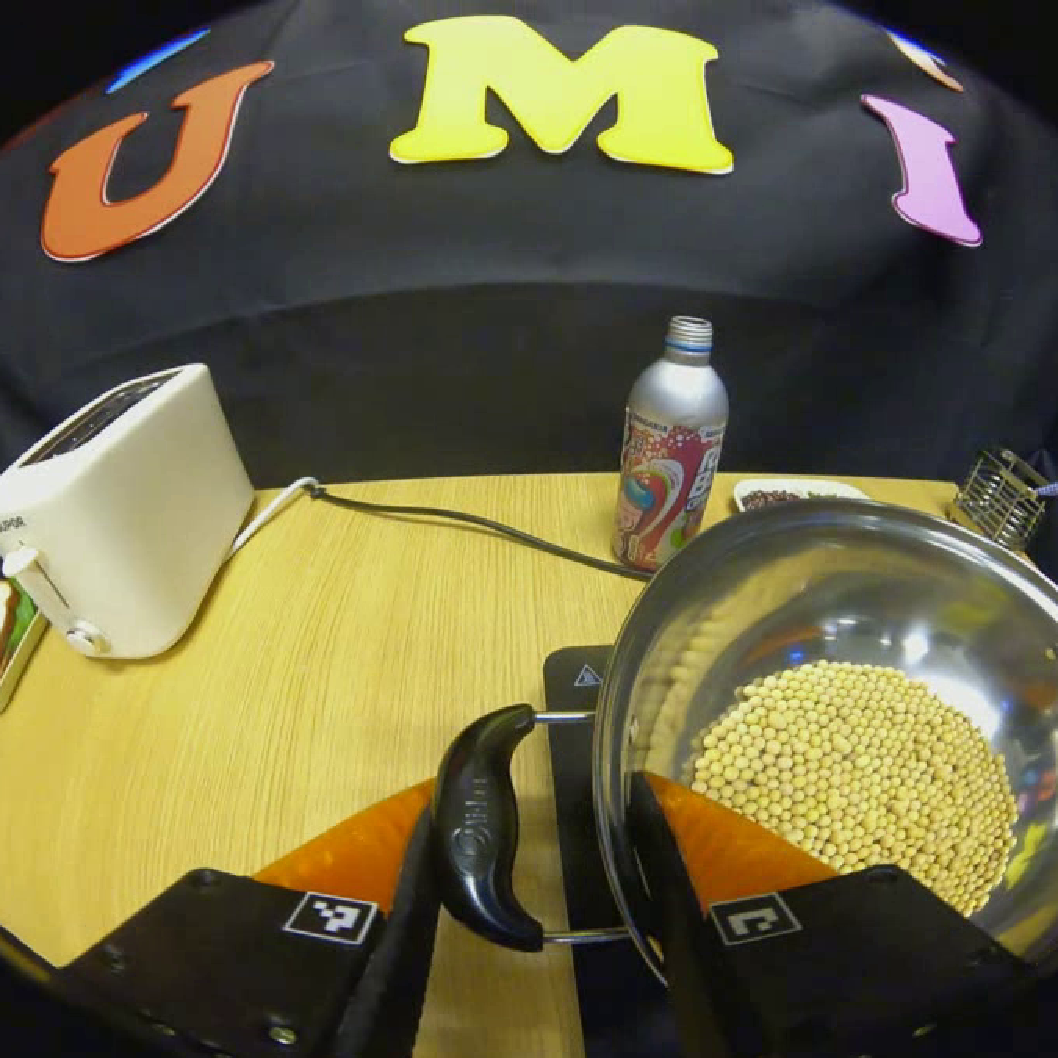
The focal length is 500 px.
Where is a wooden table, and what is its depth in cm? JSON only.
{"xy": [312, 689], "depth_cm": 25.5}
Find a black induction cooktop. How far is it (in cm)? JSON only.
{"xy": [573, 689], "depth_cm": 25.8}
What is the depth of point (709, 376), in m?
0.250
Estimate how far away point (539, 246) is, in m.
0.391
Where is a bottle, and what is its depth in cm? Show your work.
Pixel: (672, 454)
Edge pixels: (623, 438), (720, 450)
Size in the image = √((720 − 623)² + (450 − 438)²) = 98 px
Actual size ≈ 5.6 cm
Depth = focal length × actual size ÷ size in the image = 500 × 5.6 ÷ 98 = 28.6 cm
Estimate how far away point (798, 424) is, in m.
0.552
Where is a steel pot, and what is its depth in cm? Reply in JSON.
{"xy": [938, 626], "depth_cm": 20.2}
